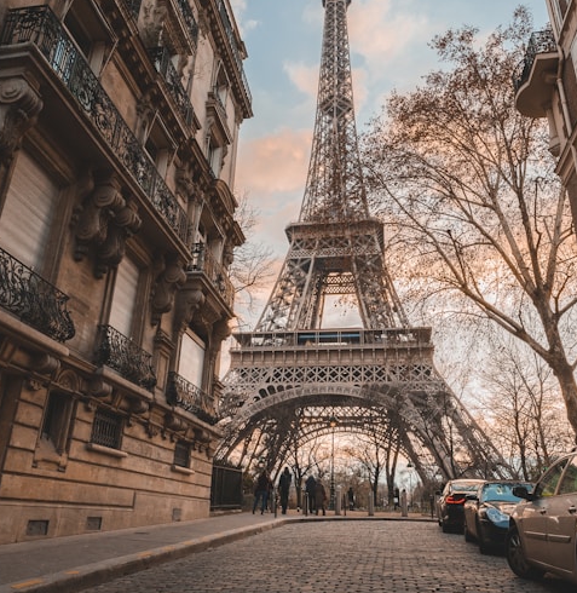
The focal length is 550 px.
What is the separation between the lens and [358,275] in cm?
4403

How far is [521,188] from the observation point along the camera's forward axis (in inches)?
600

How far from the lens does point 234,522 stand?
1622cm

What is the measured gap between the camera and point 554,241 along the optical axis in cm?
1427

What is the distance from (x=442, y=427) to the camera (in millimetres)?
32646

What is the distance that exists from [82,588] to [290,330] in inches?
1391

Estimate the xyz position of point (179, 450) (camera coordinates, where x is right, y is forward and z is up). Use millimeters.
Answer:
(-3167, 16108, -4487)

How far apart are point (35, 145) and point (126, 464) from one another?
22.5 ft

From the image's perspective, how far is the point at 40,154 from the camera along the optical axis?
9.80 m

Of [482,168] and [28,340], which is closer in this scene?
[28,340]

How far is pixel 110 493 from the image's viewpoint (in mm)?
11504

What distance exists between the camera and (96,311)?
38.1ft

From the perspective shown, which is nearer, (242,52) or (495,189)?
(495,189)

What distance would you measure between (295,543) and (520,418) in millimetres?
32378

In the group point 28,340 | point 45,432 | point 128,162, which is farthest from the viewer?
point 128,162

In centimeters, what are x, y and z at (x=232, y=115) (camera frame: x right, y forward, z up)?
(-234, 2341, 760)

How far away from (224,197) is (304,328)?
2437cm

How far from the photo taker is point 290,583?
6.55 metres

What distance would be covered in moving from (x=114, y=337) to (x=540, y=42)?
14.9 metres

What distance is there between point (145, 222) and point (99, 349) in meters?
3.21

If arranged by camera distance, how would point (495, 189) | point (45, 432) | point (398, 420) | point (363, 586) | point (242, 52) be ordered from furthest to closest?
1. point (398, 420)
2. point (242, 52)
3. point (495, 189)
4. point (45, 432)
5. point (363, 586)

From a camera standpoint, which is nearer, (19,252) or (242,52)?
(19,252)

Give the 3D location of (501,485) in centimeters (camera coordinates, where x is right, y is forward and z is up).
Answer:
(483, 1254, -430)
